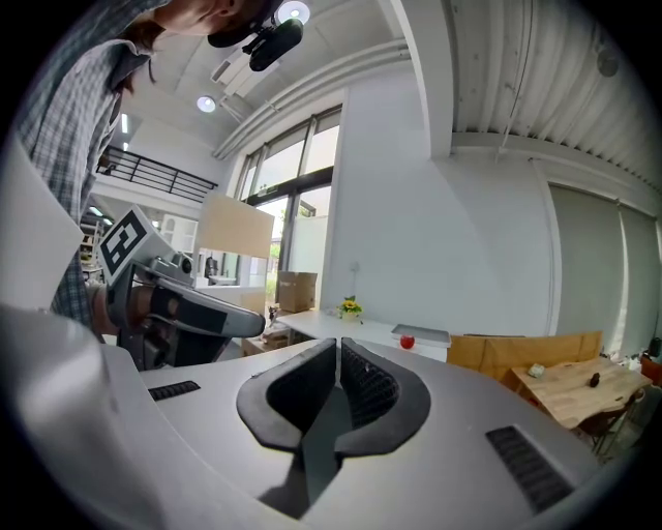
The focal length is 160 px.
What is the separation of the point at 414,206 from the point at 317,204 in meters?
1.626

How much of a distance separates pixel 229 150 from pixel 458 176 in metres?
6.194

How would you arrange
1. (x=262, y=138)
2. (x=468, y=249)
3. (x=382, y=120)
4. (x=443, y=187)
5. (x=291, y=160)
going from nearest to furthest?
(x=468, y=249) → (x=443, y=187) → (x=382, y=120) → (x=291, y=160) → (x=262, y=138)

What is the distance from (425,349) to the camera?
2.417ft

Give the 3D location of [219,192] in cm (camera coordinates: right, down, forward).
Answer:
(-377.7, -230.1, 409.3)

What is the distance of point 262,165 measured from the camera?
3.554 m

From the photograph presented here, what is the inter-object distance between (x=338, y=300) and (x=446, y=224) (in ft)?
4.197

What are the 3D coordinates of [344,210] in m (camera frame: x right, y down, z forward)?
(0.093, -0.594, 1.708)

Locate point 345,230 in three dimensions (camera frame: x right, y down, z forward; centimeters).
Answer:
(10.1, -35.8, 167.3)

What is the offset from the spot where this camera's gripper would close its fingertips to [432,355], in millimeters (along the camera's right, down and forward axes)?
(504, 425, 557)

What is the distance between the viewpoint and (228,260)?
365.0 centimetres

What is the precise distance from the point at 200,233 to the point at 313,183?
1781 millimetres

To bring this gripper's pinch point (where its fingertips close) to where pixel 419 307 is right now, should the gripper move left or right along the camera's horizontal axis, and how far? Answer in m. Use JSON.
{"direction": "right", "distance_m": 0.726}

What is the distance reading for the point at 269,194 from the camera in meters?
2.922

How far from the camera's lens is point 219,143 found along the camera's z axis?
3806mm

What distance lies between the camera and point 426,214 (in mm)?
1282

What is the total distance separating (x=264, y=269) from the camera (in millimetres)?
2185

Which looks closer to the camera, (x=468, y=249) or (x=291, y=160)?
(x=468, y=249)

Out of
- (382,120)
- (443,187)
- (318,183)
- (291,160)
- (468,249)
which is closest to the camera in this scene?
(468,249)

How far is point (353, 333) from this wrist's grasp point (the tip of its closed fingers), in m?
0.972

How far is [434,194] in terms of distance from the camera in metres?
1.252

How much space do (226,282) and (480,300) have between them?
13.247 feet

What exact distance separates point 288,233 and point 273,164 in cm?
217.3

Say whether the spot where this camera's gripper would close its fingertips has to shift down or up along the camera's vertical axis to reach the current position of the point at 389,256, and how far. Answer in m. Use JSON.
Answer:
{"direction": "up", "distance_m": 0.119}

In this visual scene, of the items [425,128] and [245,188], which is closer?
[425,128]

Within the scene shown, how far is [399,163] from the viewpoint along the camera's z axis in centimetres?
143.5

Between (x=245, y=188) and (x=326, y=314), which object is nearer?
(x=326, y=314)
